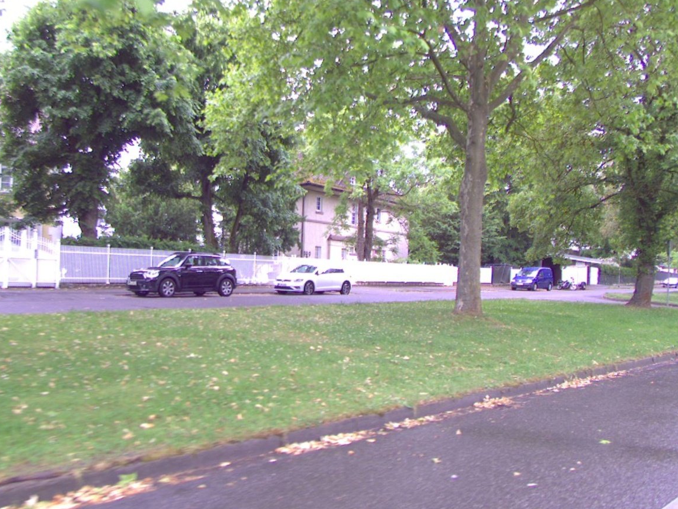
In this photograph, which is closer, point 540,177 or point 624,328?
point 624,328

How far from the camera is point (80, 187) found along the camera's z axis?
2299 cm

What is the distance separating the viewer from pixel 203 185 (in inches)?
1180

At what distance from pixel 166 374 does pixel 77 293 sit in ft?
42.5

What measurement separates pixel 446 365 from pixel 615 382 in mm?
2687

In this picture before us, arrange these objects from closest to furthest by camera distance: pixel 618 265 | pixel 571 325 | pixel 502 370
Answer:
pixel 502 370
pixel 571 325
pixel 618 265

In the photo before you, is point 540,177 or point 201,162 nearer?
point 540,177

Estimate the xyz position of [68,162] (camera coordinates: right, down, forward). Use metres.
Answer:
(-11.61, -3.85, 24.04)

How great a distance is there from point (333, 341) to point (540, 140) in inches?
559

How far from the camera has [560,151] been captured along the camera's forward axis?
2306 centimetres

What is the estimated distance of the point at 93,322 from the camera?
9551 mm

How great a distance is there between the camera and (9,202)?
23600mm

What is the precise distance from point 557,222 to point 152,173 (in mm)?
19283

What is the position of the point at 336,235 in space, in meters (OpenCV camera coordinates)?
(-0.28, -1.45, 46.32)

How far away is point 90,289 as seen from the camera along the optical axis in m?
20.9

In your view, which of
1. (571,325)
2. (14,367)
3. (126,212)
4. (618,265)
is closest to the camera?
(14,367)

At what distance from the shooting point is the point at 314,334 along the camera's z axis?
10.9 metres

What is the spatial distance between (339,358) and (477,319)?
6.16 meters

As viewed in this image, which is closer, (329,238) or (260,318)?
(260,318)

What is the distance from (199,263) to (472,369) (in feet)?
44.3

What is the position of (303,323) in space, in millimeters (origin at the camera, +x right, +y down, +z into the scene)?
(-749, 1386, 12038)

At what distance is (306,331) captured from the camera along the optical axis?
11072 mm

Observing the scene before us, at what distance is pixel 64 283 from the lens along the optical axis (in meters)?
21.6
